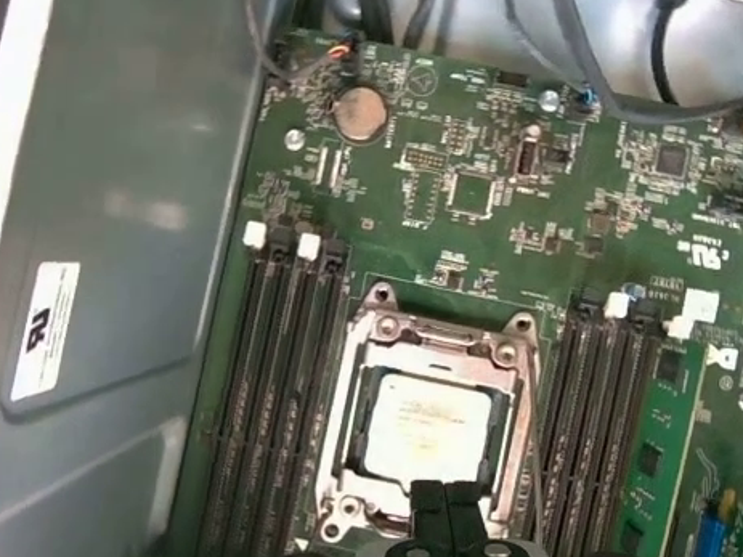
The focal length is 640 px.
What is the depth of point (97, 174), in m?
0.15
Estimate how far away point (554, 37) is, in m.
0.26
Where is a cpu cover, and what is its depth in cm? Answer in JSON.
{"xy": [445, 342], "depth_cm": 24.2}
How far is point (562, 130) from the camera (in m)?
0.25
